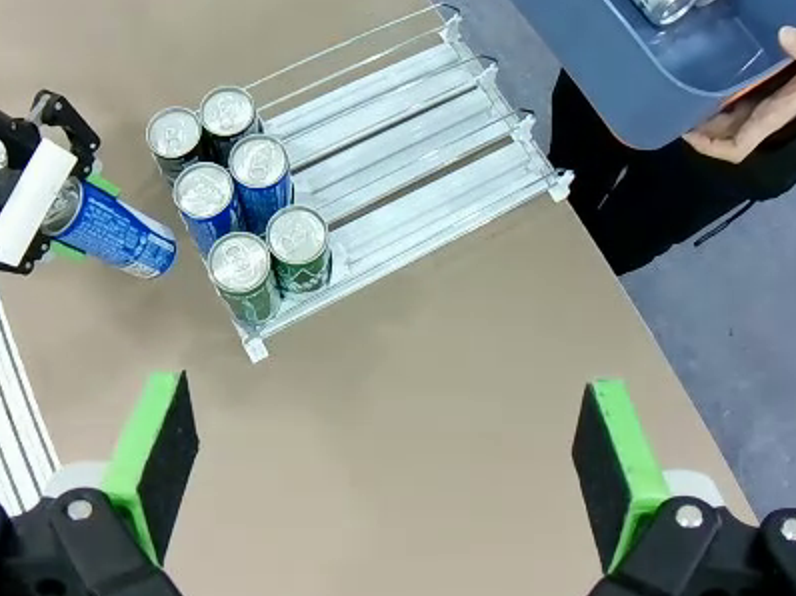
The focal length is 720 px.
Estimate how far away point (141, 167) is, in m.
0.761
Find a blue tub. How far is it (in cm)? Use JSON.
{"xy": [657, 81], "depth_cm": 43.8}
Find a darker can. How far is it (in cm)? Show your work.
Pixel: (261, 165)
Endpoints: (237, 190), (289, 176)
Apparent span = √((289 − 237)² + (190 − 176)²) = 54 px
True span ≈ 4.6 cm
Distance from the camera = focal length × true span / apparent span = 720 × 4.6 / 54 = 61.3 cm
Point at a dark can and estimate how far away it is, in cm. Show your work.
Pixel: (203, 187)
Endpoints: (182, 218), (232, 193)
Apparent span = √((232 − 182)² + (218 − 193)²) = 56 px
True span ≈ 4.8 cm
Distance from the camera = focal length × true span / apparent span = 720 × 4.8 / 56 = 61.7 cm
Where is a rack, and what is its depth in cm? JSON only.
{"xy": [411, 155], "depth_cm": 77.3}
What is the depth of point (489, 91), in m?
0.806
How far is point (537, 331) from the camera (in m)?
0.708
